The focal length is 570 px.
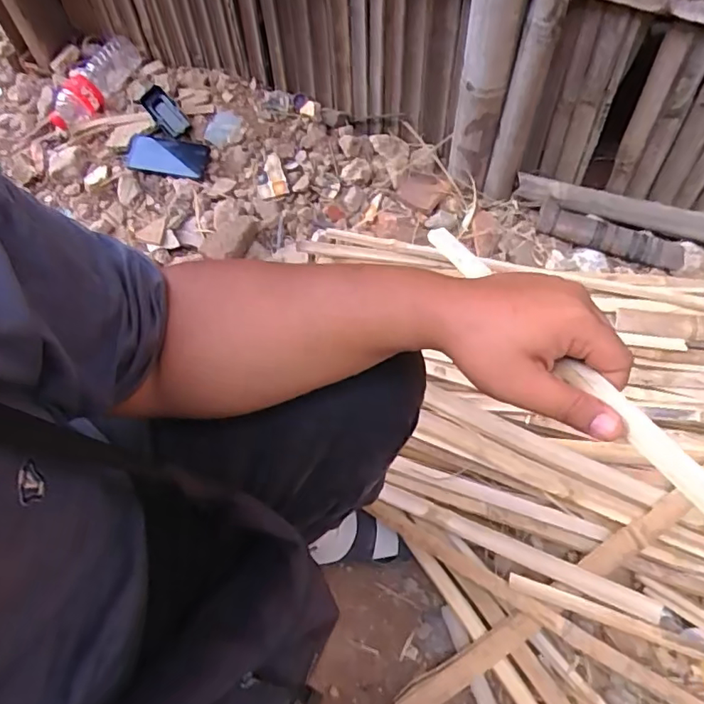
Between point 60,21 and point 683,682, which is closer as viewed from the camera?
point 683,682

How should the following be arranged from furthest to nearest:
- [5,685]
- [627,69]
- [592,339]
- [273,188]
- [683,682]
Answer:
[273,188]
[627,69]
[683,682]
[592,339]
[5,685]

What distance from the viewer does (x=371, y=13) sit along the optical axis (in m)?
0.995

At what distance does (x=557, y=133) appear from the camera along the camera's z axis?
0.938 metres

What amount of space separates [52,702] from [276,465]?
0.661 feet

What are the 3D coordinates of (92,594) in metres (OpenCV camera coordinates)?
(-0.156, 0.145, 0.339)

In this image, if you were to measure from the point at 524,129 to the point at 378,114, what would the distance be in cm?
32.8

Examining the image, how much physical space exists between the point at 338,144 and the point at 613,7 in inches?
20.00

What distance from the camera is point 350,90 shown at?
1.138 m

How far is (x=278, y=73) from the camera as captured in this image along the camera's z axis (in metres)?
1.169

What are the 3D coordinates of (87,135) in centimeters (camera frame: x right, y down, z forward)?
(-54.5, -44.5, 116.3)

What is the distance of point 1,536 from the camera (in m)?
0.275

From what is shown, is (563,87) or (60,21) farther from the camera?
(60,21)

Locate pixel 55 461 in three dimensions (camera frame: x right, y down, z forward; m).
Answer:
(-0.160, 0.059, 0.305)

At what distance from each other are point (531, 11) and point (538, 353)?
2.162ft

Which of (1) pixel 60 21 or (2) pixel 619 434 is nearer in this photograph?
(2) pixel 619 434

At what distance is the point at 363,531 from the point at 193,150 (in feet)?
2.515

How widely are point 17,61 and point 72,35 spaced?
0.145 m

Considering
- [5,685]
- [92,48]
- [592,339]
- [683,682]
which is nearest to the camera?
[5,685]

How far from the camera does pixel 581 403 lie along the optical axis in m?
0.332

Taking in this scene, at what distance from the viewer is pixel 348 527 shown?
2.414 ft

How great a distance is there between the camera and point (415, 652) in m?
0.741

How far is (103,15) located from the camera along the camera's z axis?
4.013 feet
